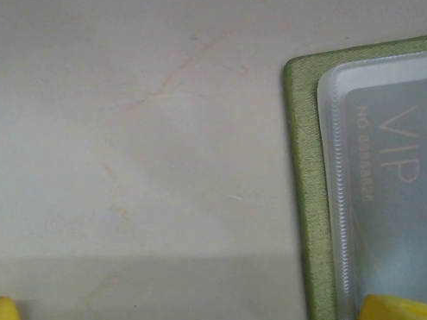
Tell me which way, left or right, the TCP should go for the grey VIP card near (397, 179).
right
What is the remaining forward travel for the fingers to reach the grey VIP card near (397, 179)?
16 millimetres
